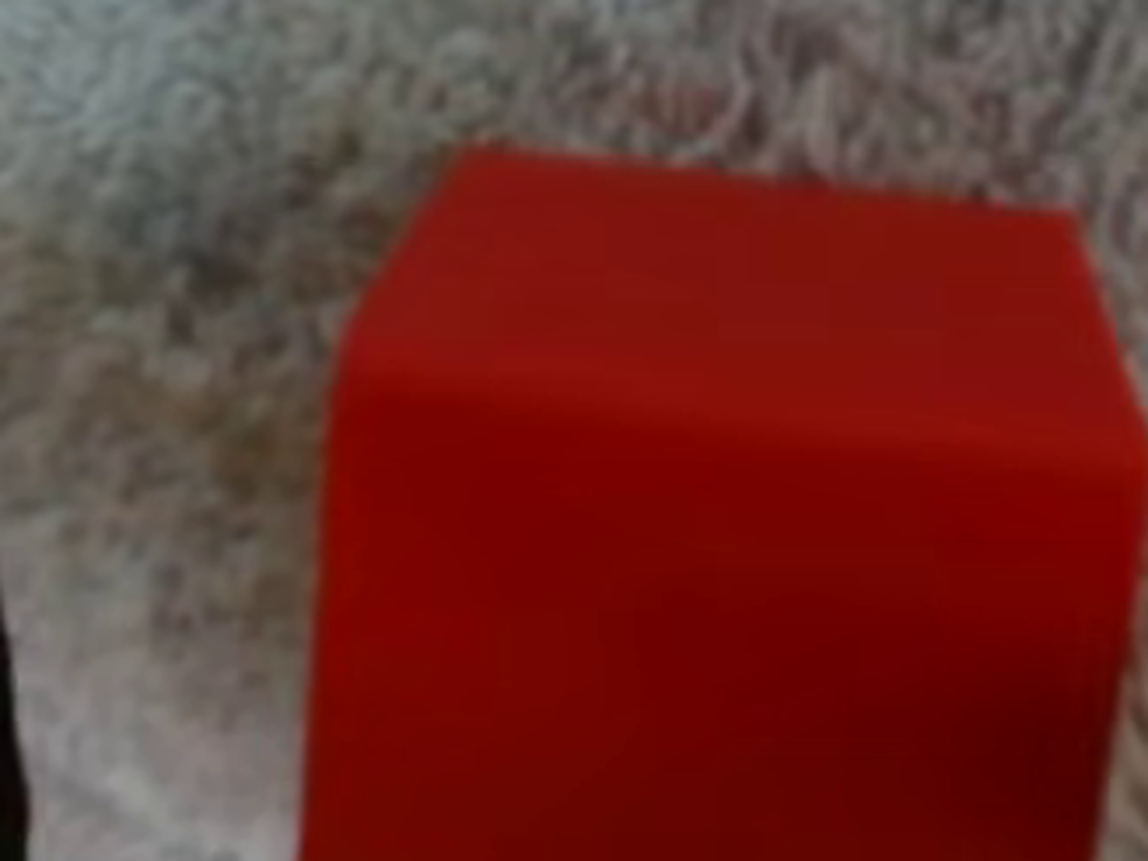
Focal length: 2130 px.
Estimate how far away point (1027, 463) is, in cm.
9.7
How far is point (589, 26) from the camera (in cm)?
13.8
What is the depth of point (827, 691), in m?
0.10
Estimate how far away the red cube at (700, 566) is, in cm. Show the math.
True size ≈ 3.8 cm
Opposite edges: (322, 542), (1132, 594)
Size in pixels = √((1132 − 322)² + (594 − 542)²) = 812 px
Depth = focal length × true size / size in pixels = 2130 × 3.8 / 812 = 10.0 cm
